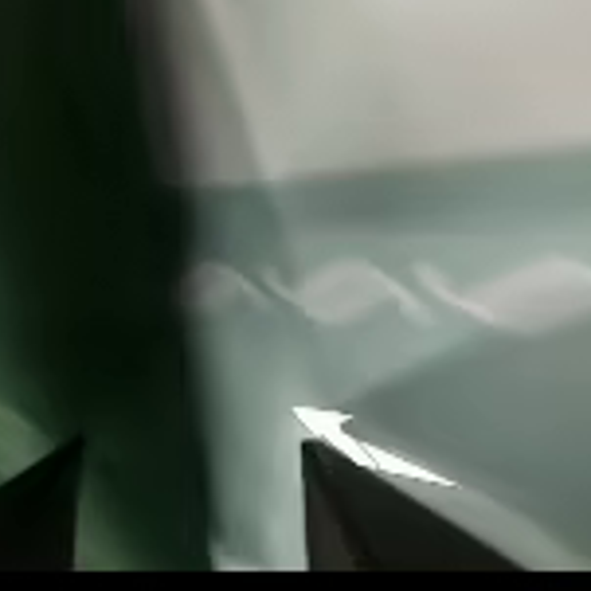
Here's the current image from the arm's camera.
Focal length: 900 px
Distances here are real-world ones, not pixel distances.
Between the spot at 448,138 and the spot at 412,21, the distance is 1.6 cm.
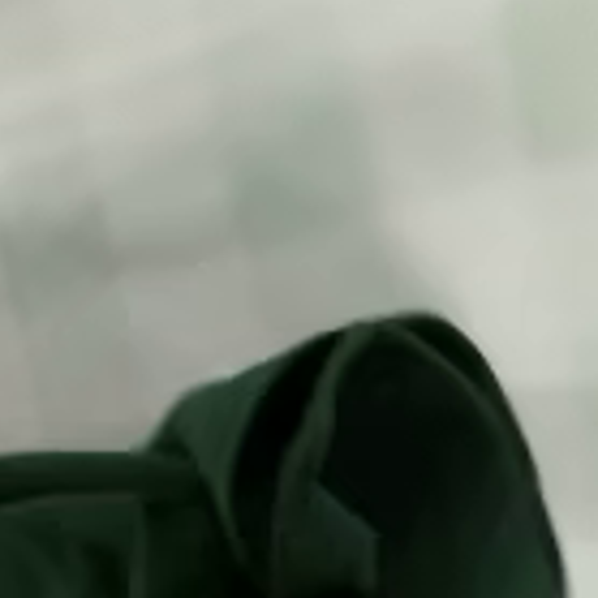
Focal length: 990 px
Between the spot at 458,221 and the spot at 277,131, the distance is 5.5 cm.
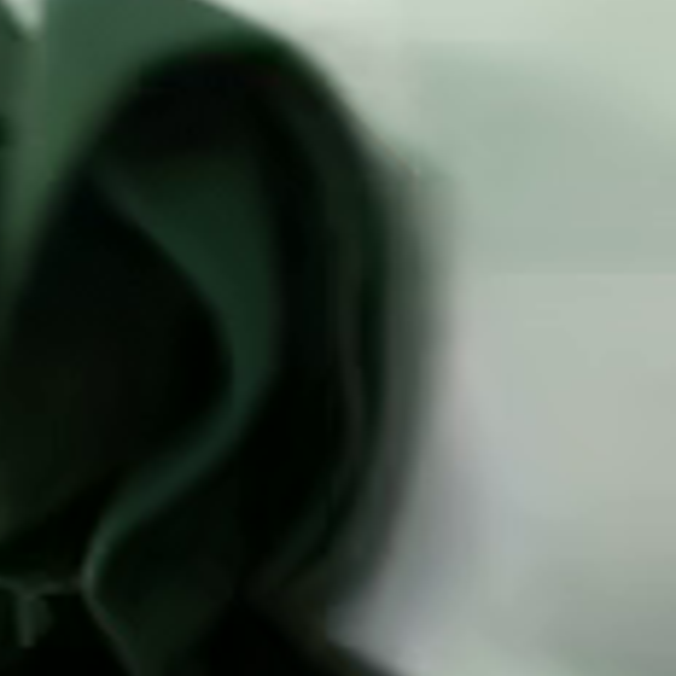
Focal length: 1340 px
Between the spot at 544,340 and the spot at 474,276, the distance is 0.9 cm.
